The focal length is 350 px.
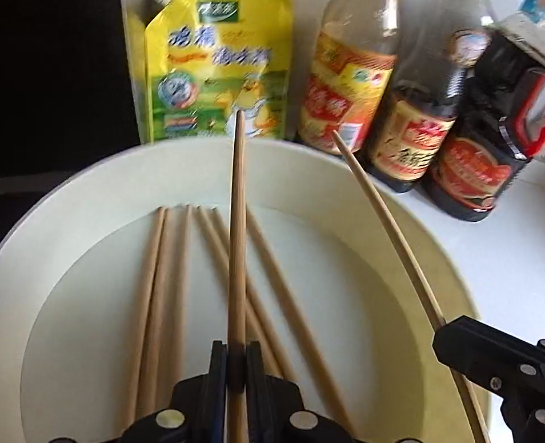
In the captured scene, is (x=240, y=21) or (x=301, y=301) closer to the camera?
(x=301, y=301)

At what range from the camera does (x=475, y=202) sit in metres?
0.317

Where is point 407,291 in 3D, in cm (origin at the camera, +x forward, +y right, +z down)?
(23.1, 9.6, 4.7)

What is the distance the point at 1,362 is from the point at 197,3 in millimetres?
300

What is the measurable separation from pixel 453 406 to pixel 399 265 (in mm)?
102

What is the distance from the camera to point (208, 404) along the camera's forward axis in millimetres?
79

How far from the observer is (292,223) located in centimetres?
26.2

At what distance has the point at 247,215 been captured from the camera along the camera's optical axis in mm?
259

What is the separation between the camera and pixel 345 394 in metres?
0.191

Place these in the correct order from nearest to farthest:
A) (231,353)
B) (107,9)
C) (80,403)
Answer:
(231,353) < (80,403) < (107,9)

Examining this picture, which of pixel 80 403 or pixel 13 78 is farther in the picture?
pixel 13 78

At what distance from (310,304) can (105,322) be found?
5.23 inches

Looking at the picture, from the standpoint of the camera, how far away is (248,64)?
286 millimetres

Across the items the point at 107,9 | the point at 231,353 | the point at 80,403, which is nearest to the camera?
the point at 231,353

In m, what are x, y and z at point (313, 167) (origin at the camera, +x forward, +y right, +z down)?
(0.236, 0.028, -0.037)

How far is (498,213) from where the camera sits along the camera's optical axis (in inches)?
14.45

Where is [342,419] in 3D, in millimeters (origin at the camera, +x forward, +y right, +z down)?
(180, 44, 114)

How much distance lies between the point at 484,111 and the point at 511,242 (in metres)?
0.166

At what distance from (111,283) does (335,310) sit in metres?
0.149

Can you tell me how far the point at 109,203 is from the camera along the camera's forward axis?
217 millimetres

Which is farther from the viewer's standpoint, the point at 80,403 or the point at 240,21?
the point at 240,21

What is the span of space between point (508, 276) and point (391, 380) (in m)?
0.208

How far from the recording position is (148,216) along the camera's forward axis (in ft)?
0.802
